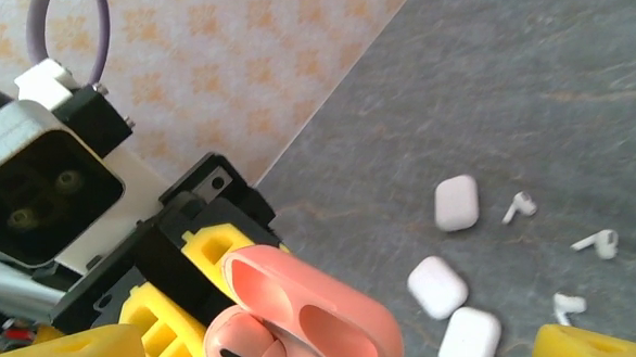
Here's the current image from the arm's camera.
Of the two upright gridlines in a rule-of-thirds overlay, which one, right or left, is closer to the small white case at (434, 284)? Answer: right
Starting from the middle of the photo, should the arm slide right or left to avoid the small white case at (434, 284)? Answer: left
